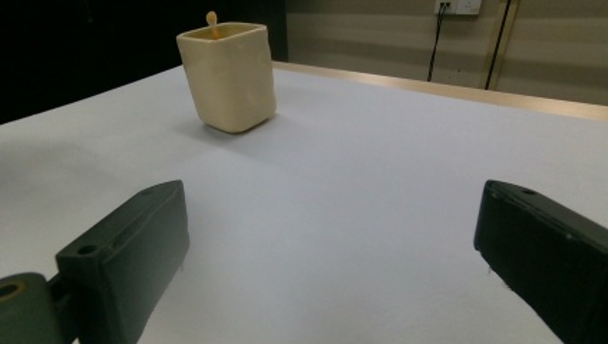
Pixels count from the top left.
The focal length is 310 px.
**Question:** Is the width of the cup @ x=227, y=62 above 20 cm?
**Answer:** No

